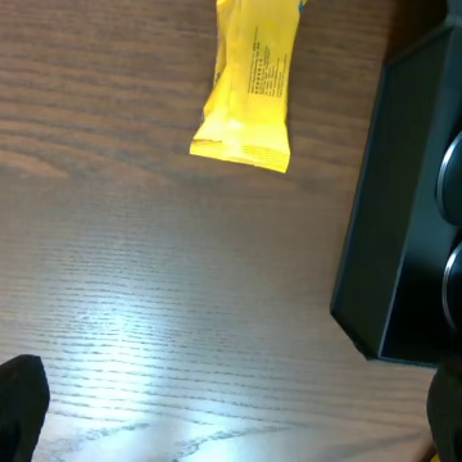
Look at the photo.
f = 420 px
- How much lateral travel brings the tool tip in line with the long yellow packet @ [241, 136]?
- Relative to the jaws, the side-to-side position of the long yellow packet @ [241, 136] is 0.4 centimeters right.
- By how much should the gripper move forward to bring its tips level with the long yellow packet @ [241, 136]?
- The gripper's remaining advance to be level with the long yellow packet @ [241, 136] is 19.4 centimeters.
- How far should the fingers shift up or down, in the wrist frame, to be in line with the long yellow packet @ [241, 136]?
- In the end effector frame, the vertical misalignment between the approach axis and the long yellow packet @ [241, 136] is 1.0 centimeters up.
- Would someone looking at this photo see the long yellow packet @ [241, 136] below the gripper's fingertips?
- No.
